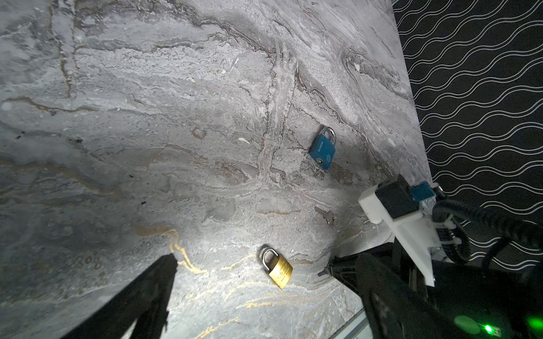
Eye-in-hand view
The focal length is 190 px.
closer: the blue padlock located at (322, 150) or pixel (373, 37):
the blue padlock located at (322, 150)
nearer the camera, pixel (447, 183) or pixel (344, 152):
pixel (344, 152)
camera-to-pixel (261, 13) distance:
11in
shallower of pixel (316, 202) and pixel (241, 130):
pixel (241, 130)
